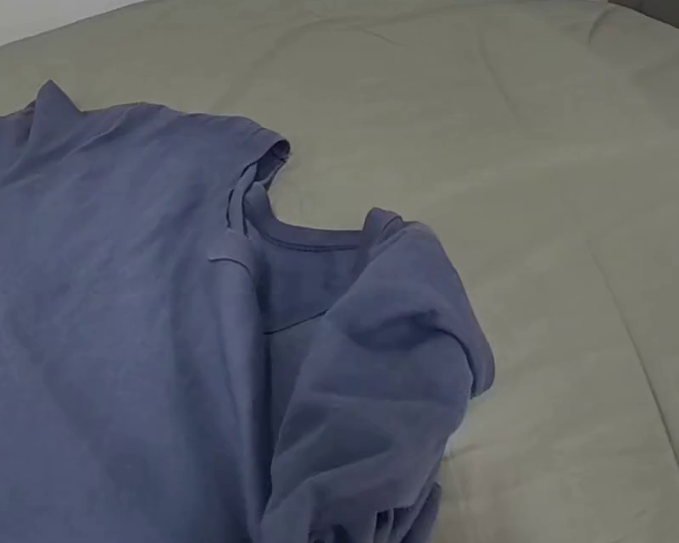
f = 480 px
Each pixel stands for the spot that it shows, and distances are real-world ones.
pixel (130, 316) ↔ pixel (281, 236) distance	90 millimetres
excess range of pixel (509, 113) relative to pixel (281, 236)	126 millimetres
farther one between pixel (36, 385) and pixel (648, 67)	pixel (648, 67)
